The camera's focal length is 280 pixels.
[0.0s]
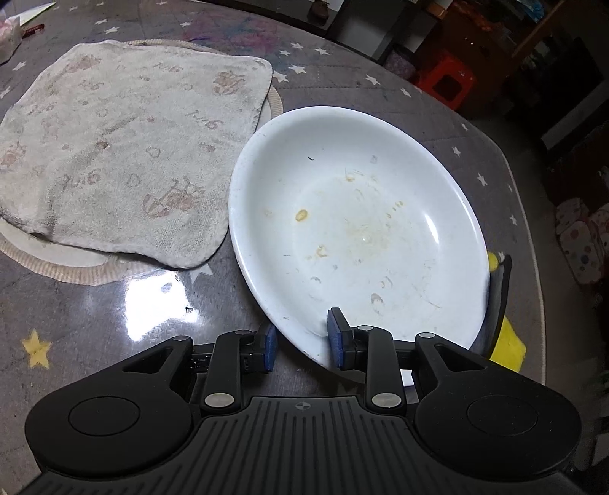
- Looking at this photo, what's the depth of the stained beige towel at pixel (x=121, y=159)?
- Around 18.3 centimeters.
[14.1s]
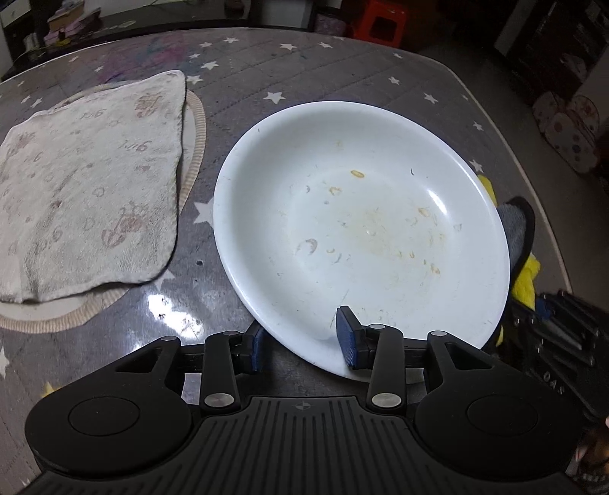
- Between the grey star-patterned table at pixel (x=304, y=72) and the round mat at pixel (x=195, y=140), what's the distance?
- Around 18.1 centimeters.
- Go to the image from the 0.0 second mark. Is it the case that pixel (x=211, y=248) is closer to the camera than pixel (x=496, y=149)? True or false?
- True.
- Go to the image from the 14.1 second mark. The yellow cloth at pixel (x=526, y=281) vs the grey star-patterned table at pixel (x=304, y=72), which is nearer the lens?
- The yellow cloth.
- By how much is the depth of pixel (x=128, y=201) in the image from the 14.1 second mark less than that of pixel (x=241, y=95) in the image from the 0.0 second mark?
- 5.6 centimeters.
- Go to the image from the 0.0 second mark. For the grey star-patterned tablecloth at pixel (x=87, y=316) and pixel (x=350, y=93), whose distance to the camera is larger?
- Pixel (x=350, y=93).
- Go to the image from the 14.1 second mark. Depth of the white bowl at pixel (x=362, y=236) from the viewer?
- Around 18.9 centimeters.
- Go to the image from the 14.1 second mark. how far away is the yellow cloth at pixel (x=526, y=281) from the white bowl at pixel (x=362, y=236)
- Around 14.1 centimeters.
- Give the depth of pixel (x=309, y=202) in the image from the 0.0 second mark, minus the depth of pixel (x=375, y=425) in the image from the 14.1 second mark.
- 14.4 centimeters.
